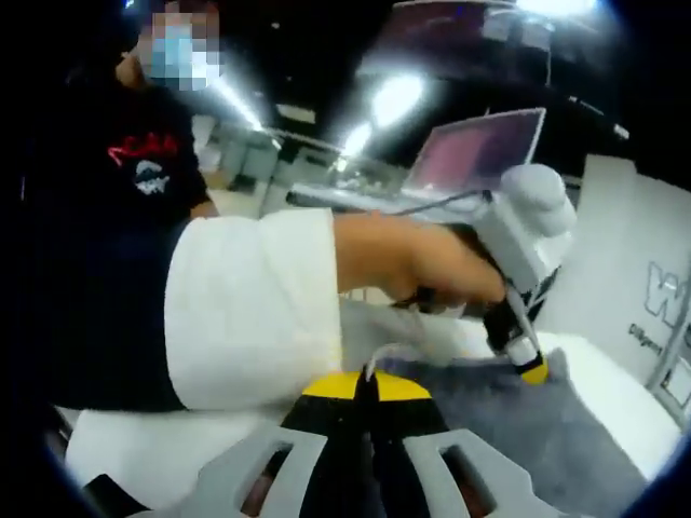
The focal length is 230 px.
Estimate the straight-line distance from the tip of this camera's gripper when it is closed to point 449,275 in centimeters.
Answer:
7.0

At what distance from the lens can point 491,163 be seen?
11.18 inches

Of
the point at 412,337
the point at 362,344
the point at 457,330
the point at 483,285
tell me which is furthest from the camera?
the point at 457,330

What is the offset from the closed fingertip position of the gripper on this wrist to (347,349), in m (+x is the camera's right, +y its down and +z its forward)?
(-0.023, 0.016, 0.065)

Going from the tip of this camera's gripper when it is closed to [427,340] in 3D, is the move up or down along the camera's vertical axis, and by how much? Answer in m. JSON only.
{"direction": "down", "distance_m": 0.030}

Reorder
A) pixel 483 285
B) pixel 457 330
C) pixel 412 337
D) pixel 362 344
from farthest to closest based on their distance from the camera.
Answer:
pixel 457 330 > pixel 412 337 > pixel 362 344 > pixel 483 285

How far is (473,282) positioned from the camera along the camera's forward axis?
14.0cm

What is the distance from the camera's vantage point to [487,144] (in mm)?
301

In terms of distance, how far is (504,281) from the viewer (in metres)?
0.141

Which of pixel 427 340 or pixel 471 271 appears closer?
pixel 471 271

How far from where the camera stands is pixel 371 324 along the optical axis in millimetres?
252

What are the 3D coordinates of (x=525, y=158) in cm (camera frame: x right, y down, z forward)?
(22.3, -14.9, 22.4)

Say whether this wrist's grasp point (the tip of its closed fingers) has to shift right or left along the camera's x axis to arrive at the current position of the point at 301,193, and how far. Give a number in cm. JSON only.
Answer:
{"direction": "left", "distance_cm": 6.4}

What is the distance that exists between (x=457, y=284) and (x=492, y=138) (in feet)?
1.026

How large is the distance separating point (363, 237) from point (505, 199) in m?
0.104

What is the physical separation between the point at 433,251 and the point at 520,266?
6.4 cm

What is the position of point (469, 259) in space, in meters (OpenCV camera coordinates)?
(0.073, -0.006, 0.142)

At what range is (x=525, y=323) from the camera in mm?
137

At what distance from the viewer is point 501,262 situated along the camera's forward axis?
0.139 m

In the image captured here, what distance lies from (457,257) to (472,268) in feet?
0.043

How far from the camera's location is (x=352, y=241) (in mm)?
140

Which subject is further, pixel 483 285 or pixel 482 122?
pixel 482 122

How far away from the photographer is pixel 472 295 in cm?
14.2

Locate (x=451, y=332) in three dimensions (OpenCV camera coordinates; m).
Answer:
(0.127, 0.090, 0.293)

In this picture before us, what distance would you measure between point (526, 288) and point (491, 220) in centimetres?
5.4

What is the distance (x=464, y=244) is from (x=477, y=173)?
23.9 cm
